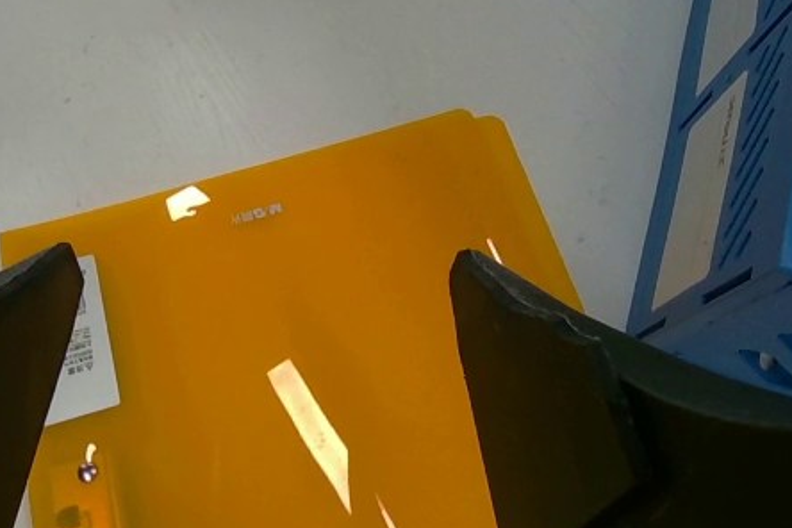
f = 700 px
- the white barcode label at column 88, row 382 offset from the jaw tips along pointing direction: 0.042 m
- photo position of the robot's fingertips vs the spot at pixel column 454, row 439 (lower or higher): higher
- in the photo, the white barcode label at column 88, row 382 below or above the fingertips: below
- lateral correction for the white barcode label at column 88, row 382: left
